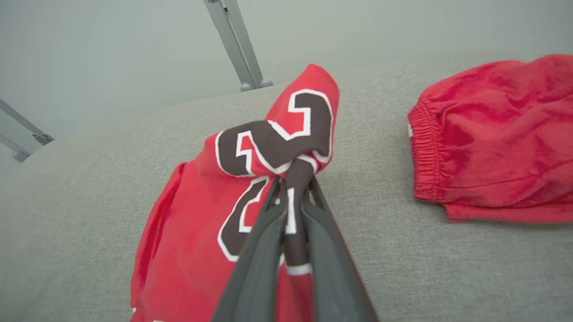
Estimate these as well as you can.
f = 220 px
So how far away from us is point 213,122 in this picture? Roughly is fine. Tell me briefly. Looks like 0.36 m.
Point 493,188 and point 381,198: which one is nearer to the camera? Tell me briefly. Point 493,188 is nearer.
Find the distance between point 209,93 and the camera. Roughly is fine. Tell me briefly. Around 0.75 m.
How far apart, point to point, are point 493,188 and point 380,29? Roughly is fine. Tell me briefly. It's about 0.56 m.
